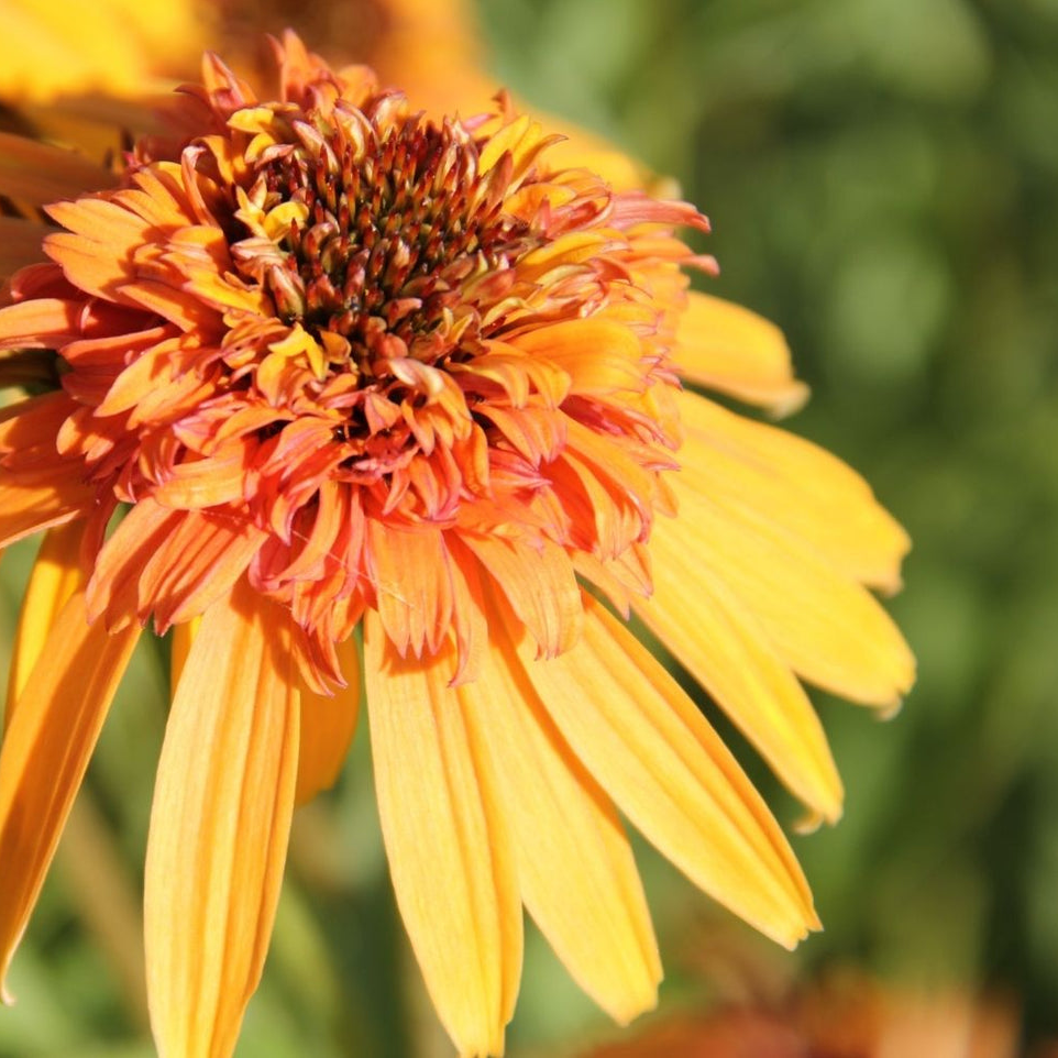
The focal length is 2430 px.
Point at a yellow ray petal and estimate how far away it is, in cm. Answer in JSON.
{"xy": [562, 834], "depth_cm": 16.2}
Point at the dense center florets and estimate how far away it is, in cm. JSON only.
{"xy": [379, 237], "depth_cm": 16.4}
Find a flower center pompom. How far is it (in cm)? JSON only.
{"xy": [361, 360], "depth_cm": 16.1}
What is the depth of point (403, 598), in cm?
15.4
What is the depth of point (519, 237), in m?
0.166
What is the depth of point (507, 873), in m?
0.157
